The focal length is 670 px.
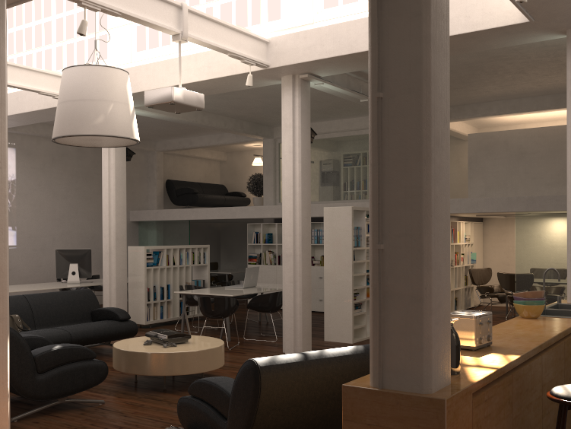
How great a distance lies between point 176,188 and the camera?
75.4 ft

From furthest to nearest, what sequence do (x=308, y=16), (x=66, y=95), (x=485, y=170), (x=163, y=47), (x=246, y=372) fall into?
1. (x=485, y=170)
2. (x=163, y=47)
3. (x=308, y=16)
4. (x=66, y=95)
5. (x=246, y=372)

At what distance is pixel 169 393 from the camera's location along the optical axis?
8.99m

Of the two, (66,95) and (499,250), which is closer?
(66,95)

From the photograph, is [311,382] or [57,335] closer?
[311,382]

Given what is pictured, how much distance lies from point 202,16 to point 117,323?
5505mm

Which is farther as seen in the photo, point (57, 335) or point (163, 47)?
point (163, 47)

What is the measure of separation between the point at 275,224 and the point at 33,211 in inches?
273

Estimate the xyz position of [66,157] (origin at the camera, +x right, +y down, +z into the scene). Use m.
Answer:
(-6.53, -1.69, 19.85)

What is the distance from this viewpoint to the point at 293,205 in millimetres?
12068

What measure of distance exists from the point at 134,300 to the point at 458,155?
36.6ft

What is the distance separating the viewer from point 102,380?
27.2 feet

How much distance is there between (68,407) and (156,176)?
1495 centimetres

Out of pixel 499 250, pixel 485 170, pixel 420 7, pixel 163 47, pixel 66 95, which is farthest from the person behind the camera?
pixel 499 250

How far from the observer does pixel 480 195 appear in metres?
17.3

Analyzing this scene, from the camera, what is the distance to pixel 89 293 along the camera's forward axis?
12.7 metres

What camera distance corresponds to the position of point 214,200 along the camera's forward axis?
2311 cm

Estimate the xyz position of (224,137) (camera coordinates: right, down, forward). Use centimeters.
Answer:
(-190, -240, 2103)

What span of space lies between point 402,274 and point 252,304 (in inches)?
380

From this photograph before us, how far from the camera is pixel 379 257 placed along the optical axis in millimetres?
4256

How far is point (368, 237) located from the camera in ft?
48.2

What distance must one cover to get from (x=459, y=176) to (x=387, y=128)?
17459 mm

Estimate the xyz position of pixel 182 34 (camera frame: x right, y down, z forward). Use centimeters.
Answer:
(-148, -257, 969)
